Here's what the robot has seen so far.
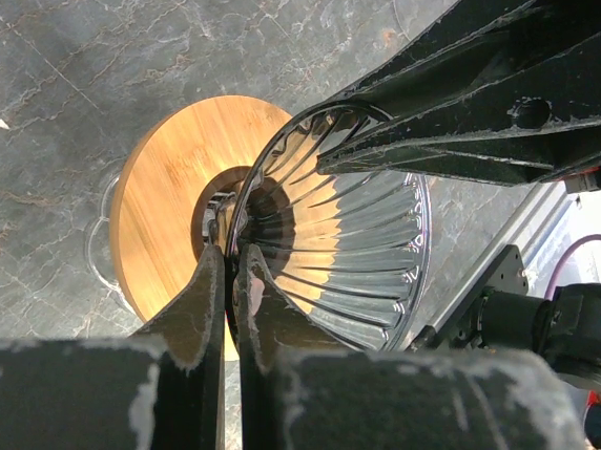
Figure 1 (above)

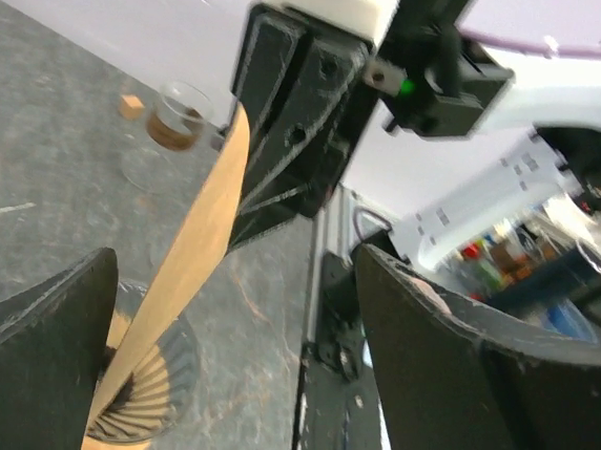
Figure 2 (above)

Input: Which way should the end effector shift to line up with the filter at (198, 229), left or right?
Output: Left
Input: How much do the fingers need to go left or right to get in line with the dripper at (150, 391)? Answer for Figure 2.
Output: 66 mm left
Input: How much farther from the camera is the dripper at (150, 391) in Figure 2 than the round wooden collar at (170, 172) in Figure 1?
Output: 160 mm
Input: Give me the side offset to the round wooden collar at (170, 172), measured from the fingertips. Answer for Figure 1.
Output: 26 mm left
